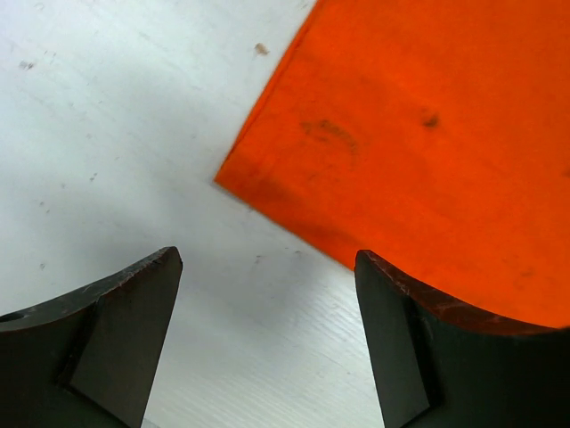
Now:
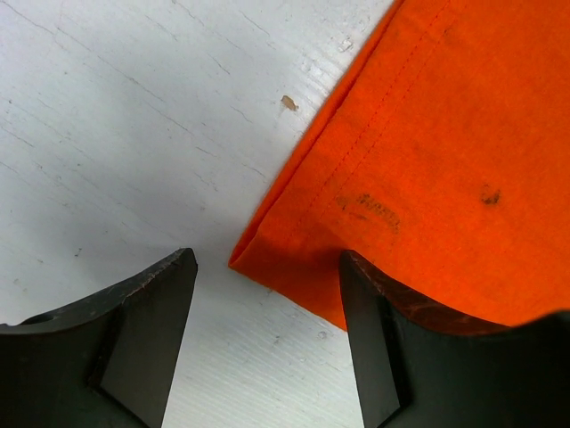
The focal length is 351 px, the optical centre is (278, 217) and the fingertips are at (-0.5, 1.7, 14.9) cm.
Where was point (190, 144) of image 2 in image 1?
[184, 84]
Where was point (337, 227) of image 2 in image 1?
[303, 148]
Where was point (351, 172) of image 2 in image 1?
[311, 100]
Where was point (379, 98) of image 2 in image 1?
[330, 39]
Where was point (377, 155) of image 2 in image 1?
[331, 86]
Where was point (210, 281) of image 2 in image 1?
[199, 201]
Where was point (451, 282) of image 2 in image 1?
[406, 199]
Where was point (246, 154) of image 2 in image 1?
[228, 91]
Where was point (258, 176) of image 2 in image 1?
[238, 107]
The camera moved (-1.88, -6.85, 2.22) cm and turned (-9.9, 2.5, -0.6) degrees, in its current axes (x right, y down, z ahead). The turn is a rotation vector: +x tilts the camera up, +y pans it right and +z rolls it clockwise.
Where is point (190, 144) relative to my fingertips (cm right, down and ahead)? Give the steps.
In image 1: (184, 84)
Lens distortion: small
With the camera's turn undone = (184, 84) rotated by (9.9, -2.5, 0.6) degrees = (160, 5)
Disparity in y = 5 - 144 = -139 px
Pixels from centre = 5 - 217 = -212 px
Depth = (focal length * move down - pixels from centre * move ahead) / disparity = (351 * (-6.85) - (-212) * 2.22) / (-139) = (-2404.35 - (-470.64)) / (-139) = -1933.71 / (-139) = 13.9 cm
Right of the camera = (x - centre x) * depth / focal length = (190 - 278) * 13.9 / 351 = -3.5 cm
Down from the camera = (y - centre y) * depth / focal length = (144 - 217) * 13.9 / 351 = -2.9 cm
Offset = (right, down, depth) - fingertips = (-3.5, -2.9, 13.9) - (-0.5, 1.7, 14.9) = (-3.0, -4.6, -1.0) cm
Is that point where the fingertips would close? no
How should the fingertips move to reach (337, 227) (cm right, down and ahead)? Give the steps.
In image 1: (303, 148)
Lens distortion: small
With the camera's turn undone = (303, 148) rotated by (9.9, -2.5, 0.6) degrees = (290, 83)
Disparity in y = 83 - 227 = -144 px
Pixels from centre = 83 - 217 = -134 px
Depth = (focal length * move down - pixels from centre * move ahead) / disparity = (351 * (-6.85) - (-134) * 2.22) / (-144) = (-2404.35 - (-297.48)) / (-144) = -2106.87 / (-144) = 14.6 cm
Right of the camera = (x - centre x) * depth / focal length = (337 - 278) * 14.6 / 351 = 2.5 cm
Down from the camera = (y - centre y) * depth / focal length = (227 - 217) * 14.6 / 351 = 0.4 cm
Offset = (right, down, depth) - fingertips = (2.5, 0.4, 14.6) - (-0.5, 1.7, 14.9) = (3.0, -1.3, -0.3) cm
Is that point where the fingertips would close? maybe
